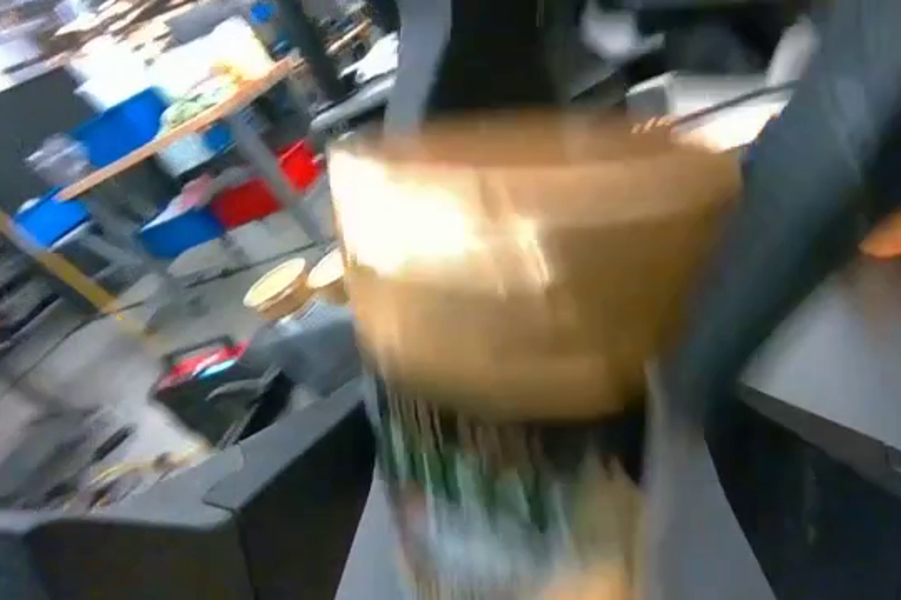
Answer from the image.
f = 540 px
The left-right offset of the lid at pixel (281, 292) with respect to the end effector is twenty centimetres left.
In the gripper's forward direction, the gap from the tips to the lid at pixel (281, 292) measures thirty-six centimetres.
